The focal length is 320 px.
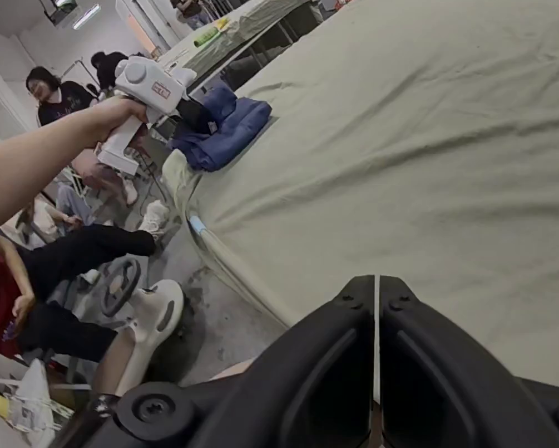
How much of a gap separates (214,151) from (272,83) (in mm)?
286

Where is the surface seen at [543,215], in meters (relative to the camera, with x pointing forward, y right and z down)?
(0.194, 0.208, 0.004)

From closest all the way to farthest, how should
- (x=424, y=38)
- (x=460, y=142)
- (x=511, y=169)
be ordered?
1. (x=511, y=169)
2. (x=460, y=142)
3. (x=424, y=38)

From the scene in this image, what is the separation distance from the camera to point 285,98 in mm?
616

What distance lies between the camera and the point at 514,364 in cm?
16.3

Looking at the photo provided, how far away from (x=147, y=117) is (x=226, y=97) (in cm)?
16.3

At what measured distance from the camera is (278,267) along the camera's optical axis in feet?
1.165

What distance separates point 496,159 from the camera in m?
0.249

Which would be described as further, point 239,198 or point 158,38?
point 158,38

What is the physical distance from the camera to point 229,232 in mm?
450

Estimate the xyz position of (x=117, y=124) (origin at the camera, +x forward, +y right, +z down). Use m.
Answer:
(0.523, -0.304, -0.156)

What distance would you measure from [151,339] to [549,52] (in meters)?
1.674

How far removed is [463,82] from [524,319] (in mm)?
315

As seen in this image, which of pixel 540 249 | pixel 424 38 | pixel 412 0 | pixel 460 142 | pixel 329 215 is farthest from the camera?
pixel 412 0

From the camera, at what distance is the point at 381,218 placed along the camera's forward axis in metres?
0.303

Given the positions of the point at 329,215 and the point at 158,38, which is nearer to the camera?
the point at 329,215

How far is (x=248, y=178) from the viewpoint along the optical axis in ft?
1.651

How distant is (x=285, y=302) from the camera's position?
322mm

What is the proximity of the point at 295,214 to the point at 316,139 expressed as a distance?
136mm

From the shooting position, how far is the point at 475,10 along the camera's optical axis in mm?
421

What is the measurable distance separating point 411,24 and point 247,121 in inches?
15.78

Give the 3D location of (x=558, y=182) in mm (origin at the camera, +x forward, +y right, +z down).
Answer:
(195, 234, -24)

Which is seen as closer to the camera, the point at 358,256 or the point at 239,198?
the point at 358,256
